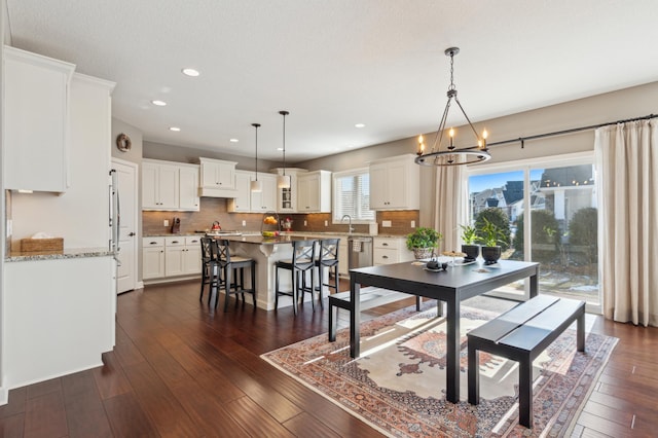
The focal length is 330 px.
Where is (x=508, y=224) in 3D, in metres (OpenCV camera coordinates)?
(2.71, 0.09, 5.01)

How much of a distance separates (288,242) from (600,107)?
165 inches

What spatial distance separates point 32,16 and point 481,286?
3.95 meters

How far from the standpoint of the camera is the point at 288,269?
461 cm

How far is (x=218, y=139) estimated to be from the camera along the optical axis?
20.9ft

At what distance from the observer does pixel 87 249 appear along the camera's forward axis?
2.89m

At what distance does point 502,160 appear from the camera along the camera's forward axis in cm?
496

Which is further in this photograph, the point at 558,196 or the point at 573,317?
the point at 558,196

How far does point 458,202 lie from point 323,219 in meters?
3.49

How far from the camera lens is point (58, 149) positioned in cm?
269

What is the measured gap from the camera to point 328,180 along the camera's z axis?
25.2 feet

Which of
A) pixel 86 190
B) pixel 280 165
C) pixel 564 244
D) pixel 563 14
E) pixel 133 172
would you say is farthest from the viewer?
pixel 280 165

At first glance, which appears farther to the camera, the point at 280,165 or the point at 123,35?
the point at 280,165

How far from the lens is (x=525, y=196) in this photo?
4.82 m

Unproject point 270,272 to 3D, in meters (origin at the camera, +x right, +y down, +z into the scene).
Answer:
(-0.78, 0.72, 4.45)

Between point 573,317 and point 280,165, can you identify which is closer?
point 573,317

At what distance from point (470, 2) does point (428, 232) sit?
185 cm

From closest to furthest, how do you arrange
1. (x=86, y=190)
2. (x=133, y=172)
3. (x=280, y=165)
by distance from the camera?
1. (x=86, y=190)
2. (x=133, y=172)
3. (x=280, y=165)

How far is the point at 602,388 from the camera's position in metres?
2.31

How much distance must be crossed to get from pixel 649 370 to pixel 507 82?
297 cm

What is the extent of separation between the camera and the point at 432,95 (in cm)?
408

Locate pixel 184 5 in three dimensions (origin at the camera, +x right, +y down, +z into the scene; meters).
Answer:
(-1.04, -1.53, 2.38)

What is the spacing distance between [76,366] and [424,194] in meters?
5.21
